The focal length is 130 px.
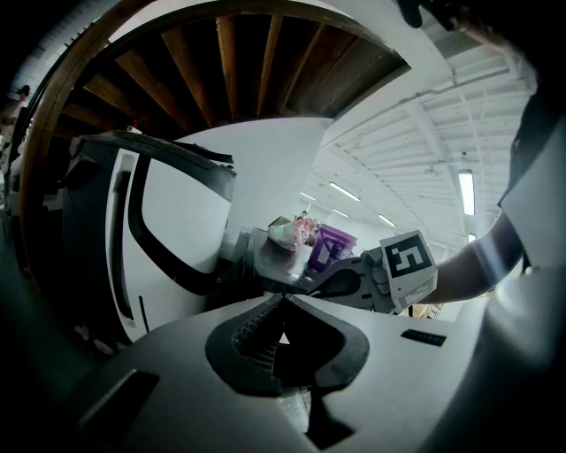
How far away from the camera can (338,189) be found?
4.09m

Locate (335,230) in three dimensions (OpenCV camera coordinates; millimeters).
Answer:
(199, 9, 475)

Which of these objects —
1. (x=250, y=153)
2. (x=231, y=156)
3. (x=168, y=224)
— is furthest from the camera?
(x=250, y=153)

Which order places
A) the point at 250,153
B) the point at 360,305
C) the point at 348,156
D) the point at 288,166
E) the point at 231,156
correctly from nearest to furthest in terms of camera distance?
1. the point at 360,305
2. the point at 231,156
3. the point at 250,153
4. the point at 288,166
5. the point at 348,156

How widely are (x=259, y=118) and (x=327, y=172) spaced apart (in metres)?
2.75

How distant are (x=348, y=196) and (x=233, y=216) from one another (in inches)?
157.58

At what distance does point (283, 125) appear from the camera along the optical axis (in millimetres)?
1441

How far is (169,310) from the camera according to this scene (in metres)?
0.35

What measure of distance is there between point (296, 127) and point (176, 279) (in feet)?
6.36

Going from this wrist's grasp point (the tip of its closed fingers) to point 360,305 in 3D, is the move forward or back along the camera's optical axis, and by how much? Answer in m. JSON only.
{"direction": "forward", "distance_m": 0.048}

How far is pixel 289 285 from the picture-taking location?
0.29 m

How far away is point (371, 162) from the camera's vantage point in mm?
2201

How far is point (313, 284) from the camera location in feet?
0.72

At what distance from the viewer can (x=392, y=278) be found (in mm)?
134

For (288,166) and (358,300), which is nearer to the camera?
(358,300)

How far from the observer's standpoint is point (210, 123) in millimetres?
1174

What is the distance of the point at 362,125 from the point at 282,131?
1006 mm

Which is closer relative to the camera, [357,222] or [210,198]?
[210,198]

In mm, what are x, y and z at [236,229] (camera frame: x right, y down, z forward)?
(-580, 21, 1665)

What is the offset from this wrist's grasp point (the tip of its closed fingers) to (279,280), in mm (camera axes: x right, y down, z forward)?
(-12, 67, 187)

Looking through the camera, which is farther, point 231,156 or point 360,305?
point 231,156

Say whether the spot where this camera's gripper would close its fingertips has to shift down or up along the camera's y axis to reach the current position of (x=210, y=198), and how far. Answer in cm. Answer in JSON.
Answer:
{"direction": "up", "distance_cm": 14.2}

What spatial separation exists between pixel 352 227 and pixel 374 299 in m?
6.37

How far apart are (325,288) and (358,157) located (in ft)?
9.72

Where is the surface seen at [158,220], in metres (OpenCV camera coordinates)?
(-0.339, -0.020, 0.291)

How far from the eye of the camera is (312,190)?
5.00 meters

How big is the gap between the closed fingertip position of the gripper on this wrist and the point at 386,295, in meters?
0.14
